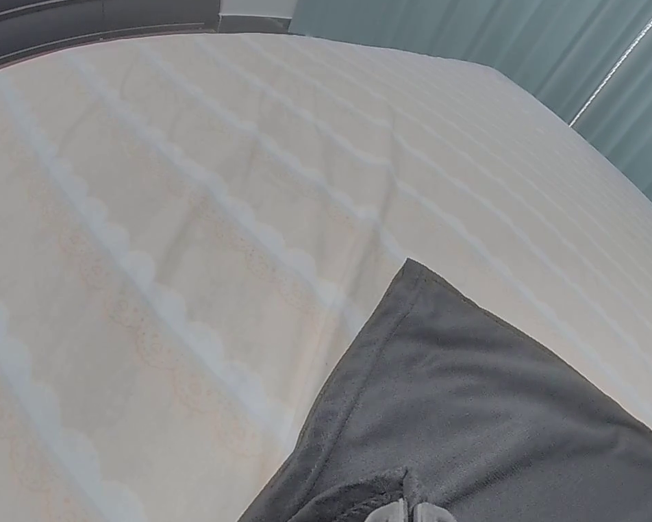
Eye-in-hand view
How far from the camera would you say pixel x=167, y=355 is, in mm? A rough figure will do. From the viewpoint of this photo, pixel x=167, y=355 is 166 millimetres away.
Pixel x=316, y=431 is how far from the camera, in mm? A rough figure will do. The depth of pixel x=316, y=431 is 151 millimetres.
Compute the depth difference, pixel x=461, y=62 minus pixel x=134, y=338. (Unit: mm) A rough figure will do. The distance from the camera to pixel x=461, y=62 exceeds that to pixel x=134, y=338 by 788 millimetres.
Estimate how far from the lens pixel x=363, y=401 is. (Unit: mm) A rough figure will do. The depth of pixel x=363, y=401 is 169 millimetres.
